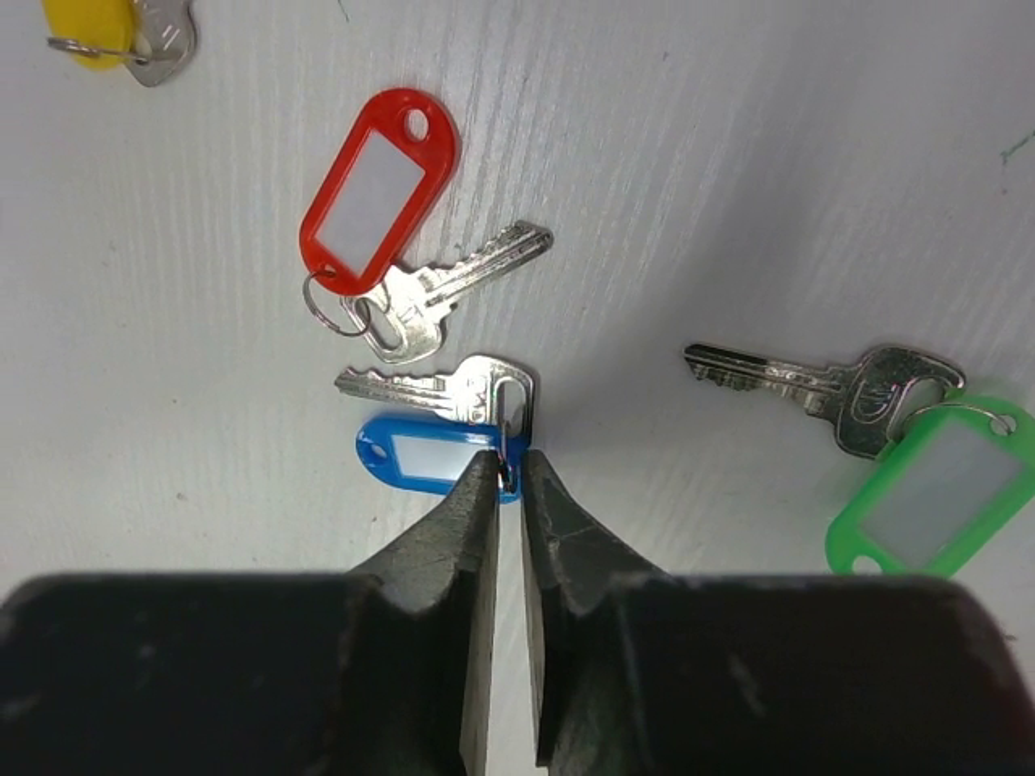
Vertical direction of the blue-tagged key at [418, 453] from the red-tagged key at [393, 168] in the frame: down
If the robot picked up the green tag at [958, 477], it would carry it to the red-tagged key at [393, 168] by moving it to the left in the frame.
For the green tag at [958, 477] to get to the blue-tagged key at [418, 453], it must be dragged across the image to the left.
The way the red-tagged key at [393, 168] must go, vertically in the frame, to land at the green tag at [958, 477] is down.
